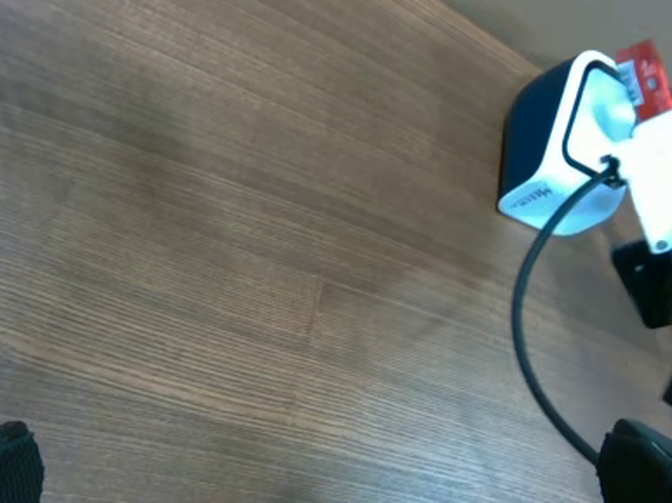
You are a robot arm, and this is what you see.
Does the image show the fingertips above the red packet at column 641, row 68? no
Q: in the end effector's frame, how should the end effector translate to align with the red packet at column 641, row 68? right by 23.4 cm and up by 1.2 cm
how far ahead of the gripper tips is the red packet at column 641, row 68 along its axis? 36.1 cm
